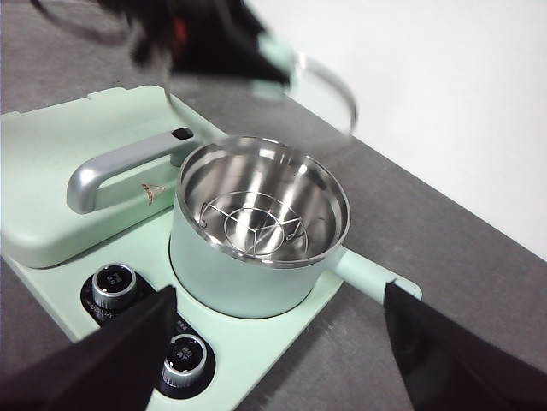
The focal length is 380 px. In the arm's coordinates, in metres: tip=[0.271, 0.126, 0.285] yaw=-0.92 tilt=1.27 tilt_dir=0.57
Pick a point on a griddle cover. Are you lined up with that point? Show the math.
Griddle cover: pixel (60, 180)
Going straight down, the gripper lands: below the picture
Error right in the picture ≈ -0.167 m
Error up in the picture ≈ 0.209 m
Picture right, in the arm's axes = (cos(yaw), sin(yaw)) = (cos(-0.92), sin(-0.92)) = (0.606, -0.796)
Picture up, in the arm's axes = (-sin(yaw), cos(yaw)) = (0.796, 0.606)
Move = error right × picture right + error up × picture up = -0.167 × (0.606, -0.796) + 0.209 × (0.796, 0.606) = (0.065, 0.260) m
Target = tip + move = (0.271, 0.126) + (0.065, 0.260) = (0.336, 0.386) m
Length of the move = √(0.065² + 0.260²) = 0.268 m
Lined up (within 0.02 m)? 0.268 ≥ 0.02, so no
